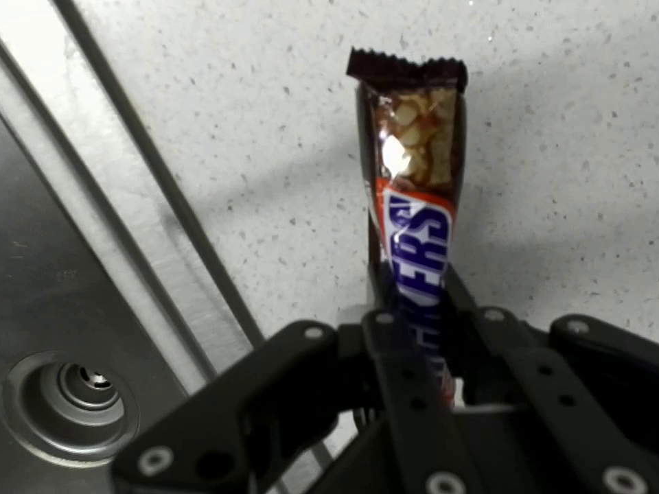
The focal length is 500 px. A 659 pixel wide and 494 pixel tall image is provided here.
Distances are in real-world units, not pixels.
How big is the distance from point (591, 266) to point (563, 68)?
87 mm

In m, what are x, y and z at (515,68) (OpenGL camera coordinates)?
(0.071, 0.069, -0.193)

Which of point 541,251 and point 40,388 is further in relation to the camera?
point 40,388

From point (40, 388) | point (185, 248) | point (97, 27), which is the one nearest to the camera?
point (97, 27)

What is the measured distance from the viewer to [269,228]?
0.216 meters

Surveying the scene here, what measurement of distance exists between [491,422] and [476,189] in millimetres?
135

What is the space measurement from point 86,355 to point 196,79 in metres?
0.289

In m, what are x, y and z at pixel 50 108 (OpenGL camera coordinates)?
(-0.109, 0.054, -0.193)

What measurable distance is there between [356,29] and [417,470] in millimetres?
161

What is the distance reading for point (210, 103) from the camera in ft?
0.644

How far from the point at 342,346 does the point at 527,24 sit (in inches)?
5.60

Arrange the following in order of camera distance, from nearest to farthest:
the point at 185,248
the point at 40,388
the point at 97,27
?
the point at 97,27, the point at 185,248, the point at 40,388

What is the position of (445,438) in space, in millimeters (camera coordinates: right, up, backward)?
(18, -30, -80)

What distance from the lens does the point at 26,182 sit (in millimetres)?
338

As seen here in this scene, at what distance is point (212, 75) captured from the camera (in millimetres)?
192

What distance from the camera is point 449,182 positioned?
135 millimetres

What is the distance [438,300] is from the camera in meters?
0.145

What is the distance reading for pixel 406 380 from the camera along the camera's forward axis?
0.315 feet

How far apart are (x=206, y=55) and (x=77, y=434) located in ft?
1.286

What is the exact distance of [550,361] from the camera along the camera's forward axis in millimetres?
101

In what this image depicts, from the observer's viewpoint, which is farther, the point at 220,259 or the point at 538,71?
the point at 220,259

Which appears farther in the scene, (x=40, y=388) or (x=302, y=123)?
(x=40, y=388)

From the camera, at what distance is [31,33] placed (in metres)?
0.183
